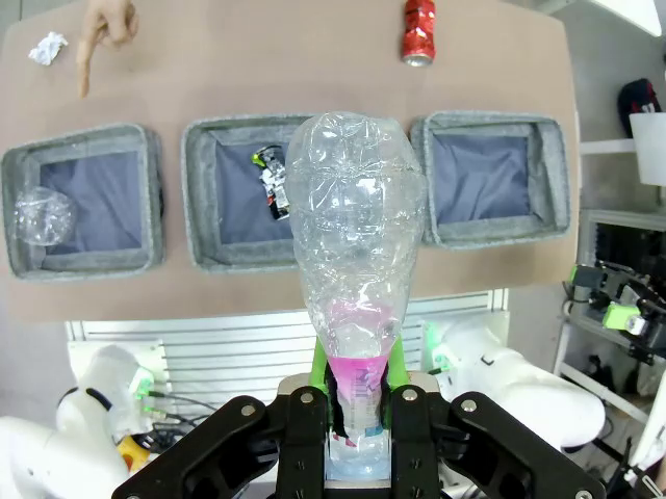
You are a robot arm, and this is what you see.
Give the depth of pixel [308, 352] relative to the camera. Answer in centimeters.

It's roughly 80.2 centimeters from the lens.

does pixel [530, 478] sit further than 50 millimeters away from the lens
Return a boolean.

True

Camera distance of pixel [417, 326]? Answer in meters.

It's 0.838 meters away.

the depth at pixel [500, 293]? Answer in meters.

The camera is 0.863 meters from pixel [500, 293].

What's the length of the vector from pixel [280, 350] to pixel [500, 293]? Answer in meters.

Straight line: 0.537 meters.

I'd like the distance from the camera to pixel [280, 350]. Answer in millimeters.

Around 790 millimeters.

